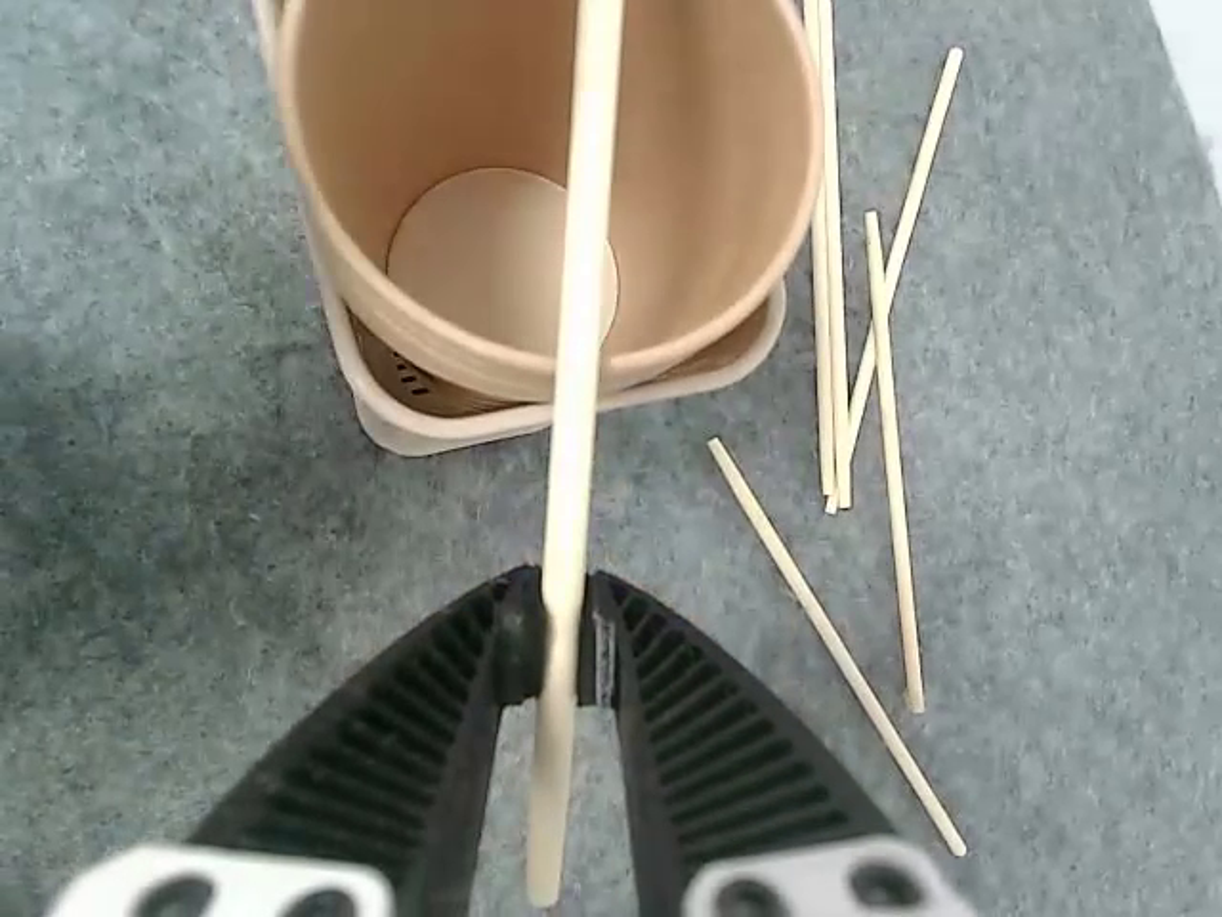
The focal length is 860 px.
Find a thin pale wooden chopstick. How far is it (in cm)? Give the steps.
Location: (757, 516)
Opposite edges: (710, 440), (962, 855)
Size in pixels = √((962 - 710)² + (855 - 440)²) = 486 px
True size ≈ 20.2 cm
Distance = focal length · true size / size in pixels = 860 · 20.2 / 486 = 35.7 cm
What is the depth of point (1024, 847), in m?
0.368
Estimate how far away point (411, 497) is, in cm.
29.6
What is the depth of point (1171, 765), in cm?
39.2
